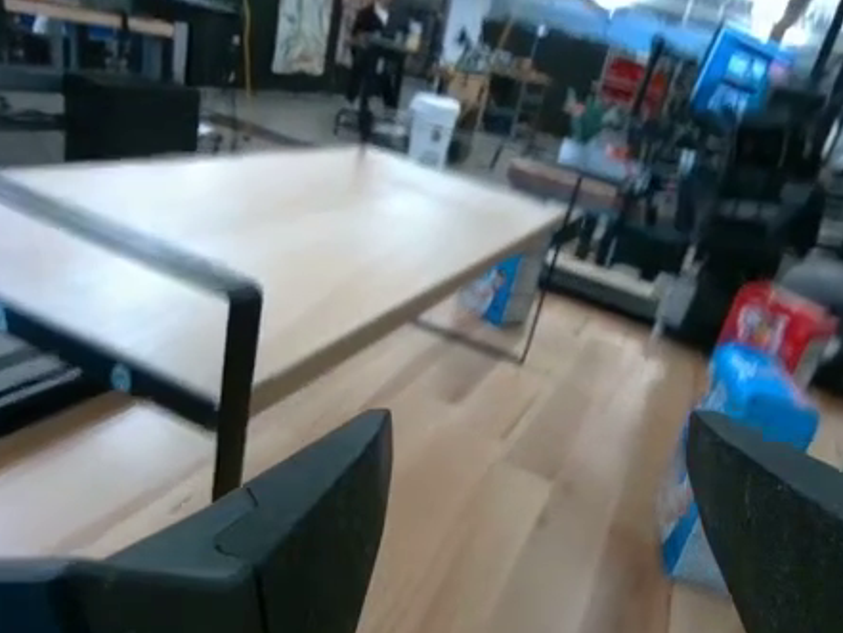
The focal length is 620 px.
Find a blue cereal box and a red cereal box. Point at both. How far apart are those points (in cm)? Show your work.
Blue cereal box: pixel (757, 394), depth: about 31.8 cm
Red cereal box: pixel (778, 324), depth: about 52.0 cm
Offset across the image: about 11.2 cm
Depth offset = 52.0 - 31.8 = 20.2 cm
Distance = sqrt(offset across the image^2 + depth offset^2) = sqrt(11.2^2 + 20.2^2) = 23.1 cm
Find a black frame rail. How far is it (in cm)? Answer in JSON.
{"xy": [216, 414], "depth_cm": 16.1}
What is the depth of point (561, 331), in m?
0.673
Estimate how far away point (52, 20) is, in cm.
305.1
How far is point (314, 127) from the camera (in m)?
3.306
